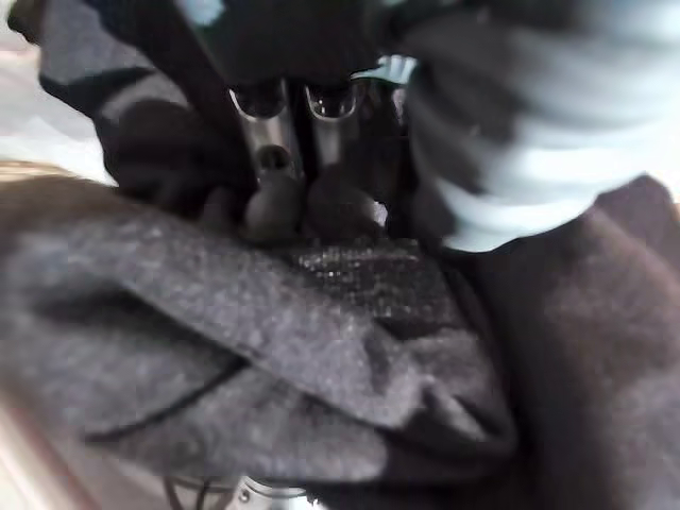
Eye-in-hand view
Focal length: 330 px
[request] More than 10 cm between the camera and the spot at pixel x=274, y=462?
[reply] No
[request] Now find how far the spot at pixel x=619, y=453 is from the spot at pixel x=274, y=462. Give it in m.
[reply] Approx. 0.064 m
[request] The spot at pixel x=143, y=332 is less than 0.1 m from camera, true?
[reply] Yes
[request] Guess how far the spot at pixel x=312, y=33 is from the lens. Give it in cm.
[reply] Approx. 6.6 cm
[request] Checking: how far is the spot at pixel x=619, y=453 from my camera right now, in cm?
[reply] Approx. 6.1 cm
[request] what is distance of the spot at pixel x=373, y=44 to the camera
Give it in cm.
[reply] Approx. 6.5 cm
